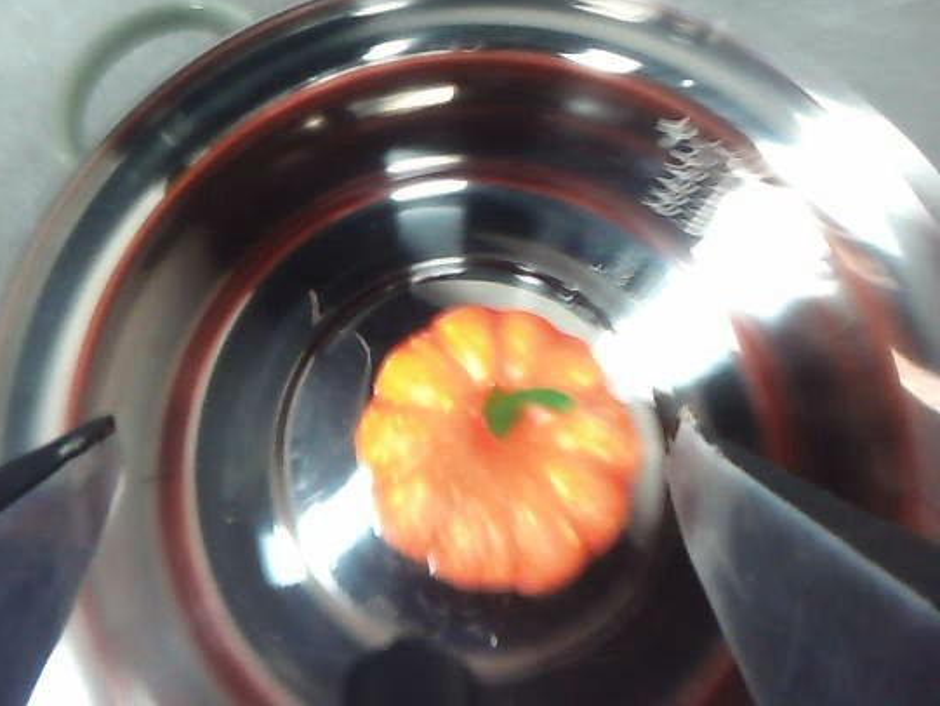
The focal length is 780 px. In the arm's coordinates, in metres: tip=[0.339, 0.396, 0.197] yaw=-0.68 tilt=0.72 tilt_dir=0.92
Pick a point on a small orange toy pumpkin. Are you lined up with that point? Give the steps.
Small orange toy pumpkin: at (504, 451)
Spot straight below the gripper: (402, 482)
Error right in the picture ≈ 0.026 m
Error up in the picture ≈ 0.008 m
Picture right, in the arm's axes = (cos(yaw), sin(yaw)) = (cos(-0.68), sin(-0.68)) = (0.778, -0.629)
Picture up, in the arm's axes = (-sin(yaw), cos(yaw)) = (0.629, 0.778)
Move = error right × picture right + error up × picture up = 0.026 × (0.778, -0.629) + 0.008 × (0.629, 0.778) = (0.025, -0.010) m
Target = tip + move = (0.339, 0.396) + (0.025, -0.010) = (0.364, 0.386) m
Distance to move = √(0.025² + (-0.010)²) = 0.027 m
Lined up (within 0.02 m)? 0.027 ≥ 0.02, so no
